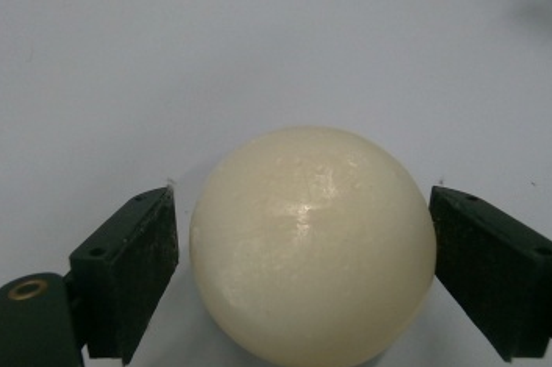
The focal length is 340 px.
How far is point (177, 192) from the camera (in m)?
0.129
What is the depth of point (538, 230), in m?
0.125
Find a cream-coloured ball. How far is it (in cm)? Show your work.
Location: (313, 241)
Edge pixels: (202, 196), (423, 299)
Size in pixels = sqrt((423 - 202)^2 + (299 - 196)^2) = 244 px
True size: about 6.4 cm
Depth = focal length * true size / size in pixels = 340 * 6.4 / 244 = 8.9 cm
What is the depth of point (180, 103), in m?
0.147
